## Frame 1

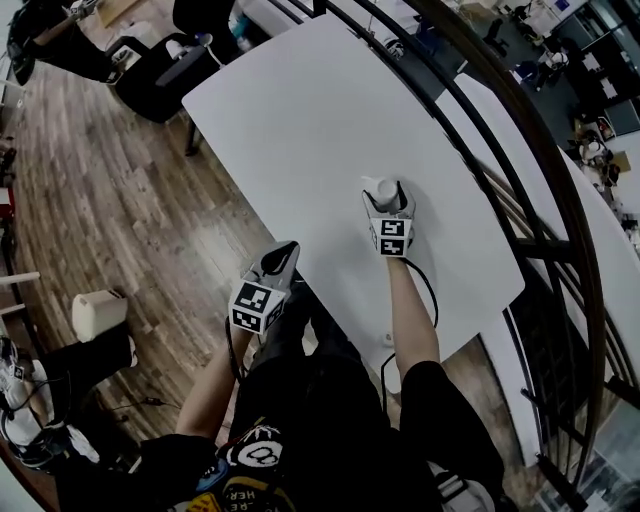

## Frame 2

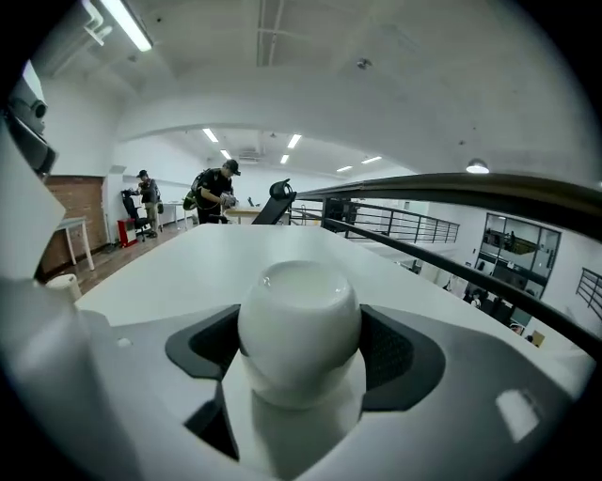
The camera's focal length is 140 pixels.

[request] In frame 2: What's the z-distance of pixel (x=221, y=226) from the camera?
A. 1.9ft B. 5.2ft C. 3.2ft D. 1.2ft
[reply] A
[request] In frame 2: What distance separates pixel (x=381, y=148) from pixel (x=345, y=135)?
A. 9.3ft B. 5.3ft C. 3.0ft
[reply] C
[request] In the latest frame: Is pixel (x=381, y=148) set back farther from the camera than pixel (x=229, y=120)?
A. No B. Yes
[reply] B
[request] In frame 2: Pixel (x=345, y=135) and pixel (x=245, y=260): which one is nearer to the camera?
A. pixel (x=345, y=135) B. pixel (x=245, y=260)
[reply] B
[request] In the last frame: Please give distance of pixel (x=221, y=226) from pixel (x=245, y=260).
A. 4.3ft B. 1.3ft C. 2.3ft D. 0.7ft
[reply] B
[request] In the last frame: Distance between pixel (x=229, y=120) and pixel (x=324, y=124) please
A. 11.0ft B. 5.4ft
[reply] B
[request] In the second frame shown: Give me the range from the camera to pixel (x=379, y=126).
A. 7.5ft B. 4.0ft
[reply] A
